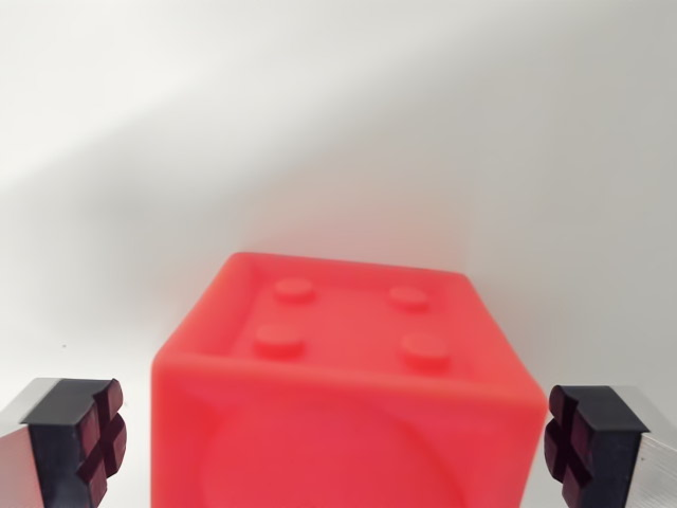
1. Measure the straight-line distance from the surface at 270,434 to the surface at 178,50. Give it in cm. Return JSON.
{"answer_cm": 7.5}
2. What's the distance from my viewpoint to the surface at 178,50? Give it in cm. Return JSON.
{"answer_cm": 10.5}
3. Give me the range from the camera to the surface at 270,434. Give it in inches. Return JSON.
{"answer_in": 2.9}
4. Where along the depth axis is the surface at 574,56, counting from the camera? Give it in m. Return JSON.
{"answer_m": 0.106}
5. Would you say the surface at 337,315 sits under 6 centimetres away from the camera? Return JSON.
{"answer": false}
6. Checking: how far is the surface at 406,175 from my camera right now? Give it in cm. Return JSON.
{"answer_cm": 11.2}
